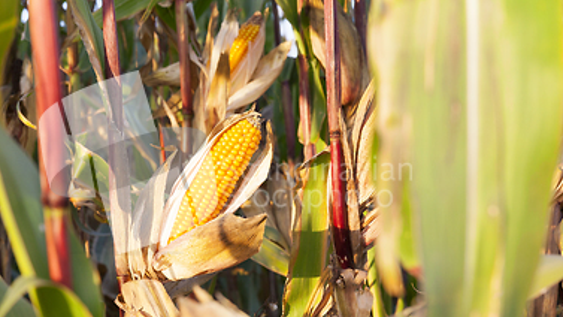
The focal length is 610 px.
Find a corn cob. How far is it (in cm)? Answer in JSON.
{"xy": [217, 177], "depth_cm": 59.6}
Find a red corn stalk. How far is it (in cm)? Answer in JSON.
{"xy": [336, 129], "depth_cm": 59.9}
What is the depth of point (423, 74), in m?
0.30
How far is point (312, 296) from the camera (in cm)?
64.7
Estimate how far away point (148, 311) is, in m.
0.53
